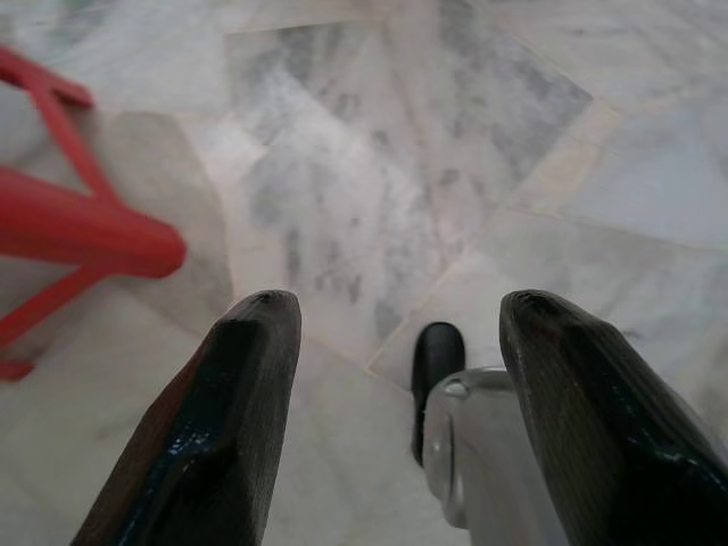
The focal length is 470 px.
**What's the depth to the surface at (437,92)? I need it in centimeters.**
69.8 cm.

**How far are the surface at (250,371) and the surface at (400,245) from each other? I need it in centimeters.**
61.7 cm.

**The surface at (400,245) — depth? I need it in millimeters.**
678 mm.

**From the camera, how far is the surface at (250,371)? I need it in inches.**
2.6 in.

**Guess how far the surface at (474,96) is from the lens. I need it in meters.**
0.692 m.

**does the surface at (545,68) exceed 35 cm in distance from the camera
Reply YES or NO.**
YES.

